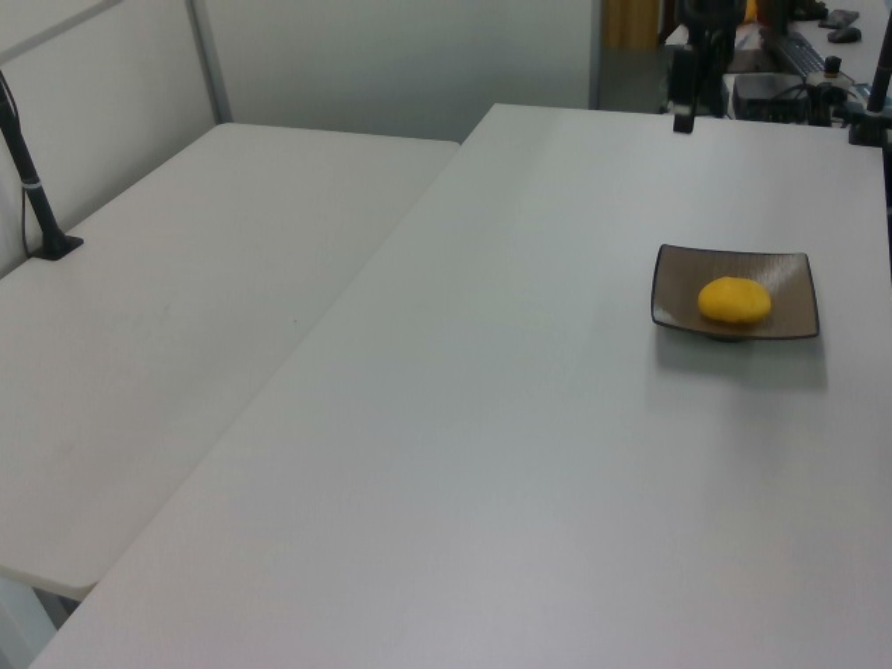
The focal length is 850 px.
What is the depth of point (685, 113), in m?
0.96
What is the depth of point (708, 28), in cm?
91.2
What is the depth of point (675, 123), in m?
0.97
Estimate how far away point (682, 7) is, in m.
0.92
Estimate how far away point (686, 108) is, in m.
0.95
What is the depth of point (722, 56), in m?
0.98
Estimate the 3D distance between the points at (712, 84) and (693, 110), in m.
0.09
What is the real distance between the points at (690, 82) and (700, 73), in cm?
5.0
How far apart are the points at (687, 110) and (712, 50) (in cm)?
6.8
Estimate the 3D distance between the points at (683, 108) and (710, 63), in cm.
5.4
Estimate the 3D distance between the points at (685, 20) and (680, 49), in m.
0.04
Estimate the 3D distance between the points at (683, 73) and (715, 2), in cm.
7.7
